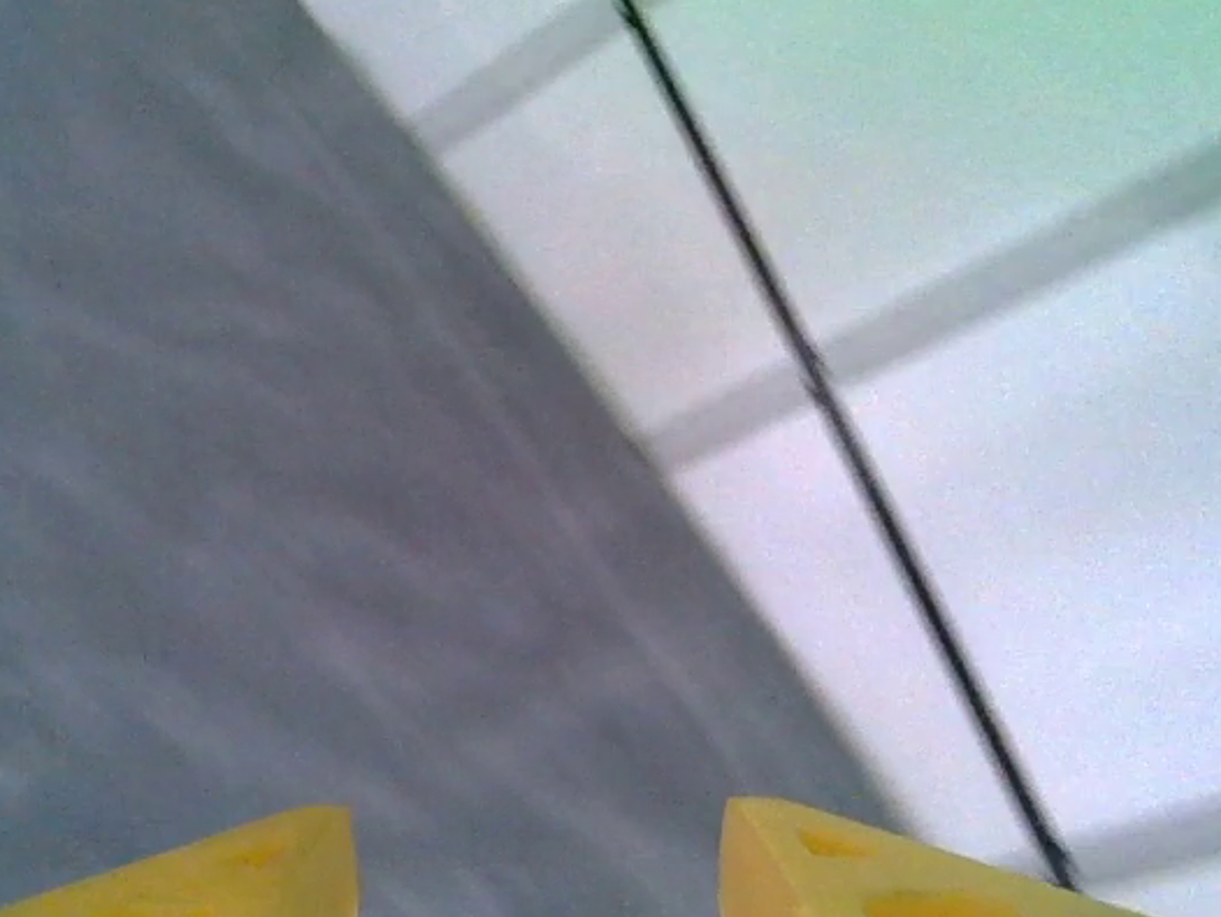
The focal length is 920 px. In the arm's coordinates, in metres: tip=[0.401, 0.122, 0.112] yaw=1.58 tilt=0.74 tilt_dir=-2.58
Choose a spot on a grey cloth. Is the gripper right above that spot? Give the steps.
Grey cloth: pixel (124, 523)
Spot straight below the gripper: (756, 747)
Gap right in the image ≈ -0.175 m
Gap up in the image ≈ 0.059 m
Image right, in the arm's axes = (cos(yaw), sin(yaw)) = (cos(1.58), sin(1.58)) = (-0.009, 1.000)
Image up, in the arm's axes = (-sin(yaw), cos(yaw)) = (-1.000, -0.009)
Move = gap right × image right + gap up × image up = -0.175 × (-0.009, 1.000) + 0.059 × (-1.000, -0.009) = (-0.057, -0.176) m
Goal = tip + move = (0.401, 0.122) + (-0.057, -0.176) = (0.344, -0.054) m
Length of the move = √((-0.057)² + (-0.176)²) = 0.185 m
Lined up (within 0.02 m)? 0.185 ≥ 0.02, so no
